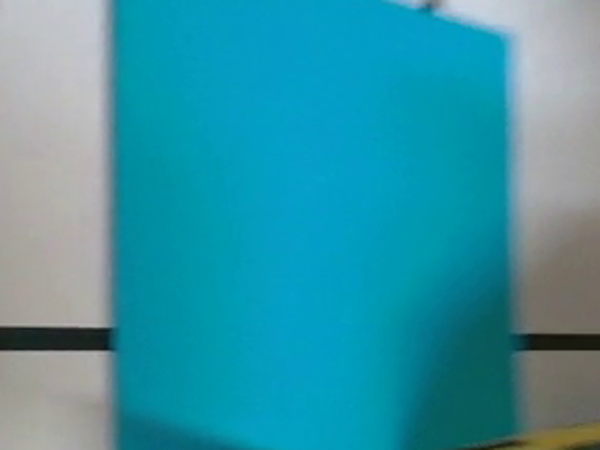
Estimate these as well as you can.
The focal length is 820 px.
Does point (88, 370) or the paper at (308, 200) sit farther from the camera? Use a full sentence.
Between the paper at (308, 200) and point (88, 370), the one that lies farther from the camera is the paper at (308, 200).
Estimate the distance that separates the paper at (308, 200) and point (542, 189). Use a full sentence.
The actual distance between the paper at (308, 200) and point (542, 189) is close to 7 cm.
What's the depth of point (515, 270) in this frame? Use a full sentence.
Looking through the camera, point (515, 270) is about 19 cm away.
